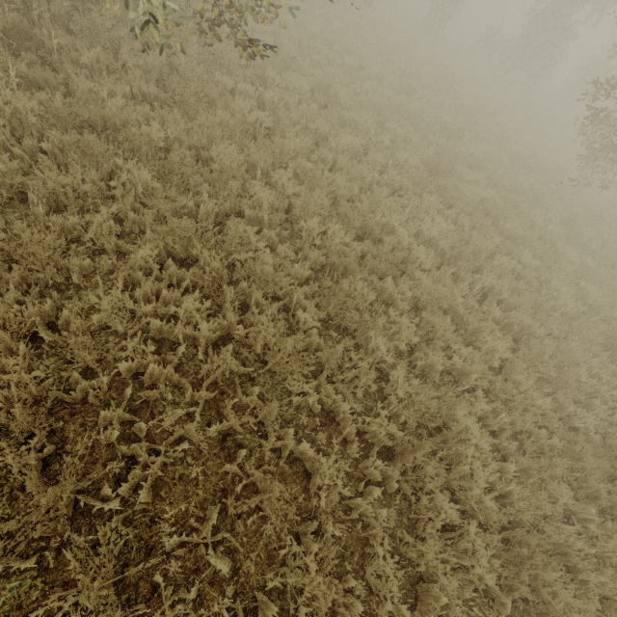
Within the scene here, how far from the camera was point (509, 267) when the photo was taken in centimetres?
654

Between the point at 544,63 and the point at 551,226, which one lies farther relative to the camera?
the point at 544,63

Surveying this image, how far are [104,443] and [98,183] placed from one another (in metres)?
3.43

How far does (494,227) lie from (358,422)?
6708 millimetres

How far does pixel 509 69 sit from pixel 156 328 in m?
26.5

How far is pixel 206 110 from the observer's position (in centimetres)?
599

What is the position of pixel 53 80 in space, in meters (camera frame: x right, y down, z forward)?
(-4.01, -3.58, 4.85)

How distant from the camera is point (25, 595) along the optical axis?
7.45 ft

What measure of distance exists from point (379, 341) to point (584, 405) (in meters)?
4.55

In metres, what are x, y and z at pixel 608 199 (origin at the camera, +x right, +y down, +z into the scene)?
(13.64, -4.97, 14.02)

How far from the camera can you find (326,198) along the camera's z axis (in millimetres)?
5836

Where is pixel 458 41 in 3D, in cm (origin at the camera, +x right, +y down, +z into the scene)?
(1159, -2060, 2384)

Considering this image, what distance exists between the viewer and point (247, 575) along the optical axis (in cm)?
277

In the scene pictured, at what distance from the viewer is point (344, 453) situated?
3.68 metres

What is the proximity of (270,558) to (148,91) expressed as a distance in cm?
771

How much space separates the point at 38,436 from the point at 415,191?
8.12 meters

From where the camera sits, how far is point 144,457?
2.75 m

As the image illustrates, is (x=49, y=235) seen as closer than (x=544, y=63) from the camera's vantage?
Yes

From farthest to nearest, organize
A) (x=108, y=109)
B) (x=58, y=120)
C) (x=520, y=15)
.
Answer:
(x=520, y=15) > (x=108, y=109) > (x=58, y=120)

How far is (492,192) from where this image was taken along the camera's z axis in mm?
8477

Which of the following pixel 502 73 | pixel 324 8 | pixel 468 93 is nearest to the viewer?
pixel 324 8

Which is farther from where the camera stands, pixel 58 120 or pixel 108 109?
pixel 108 109

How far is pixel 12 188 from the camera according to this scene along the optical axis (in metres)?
3.88
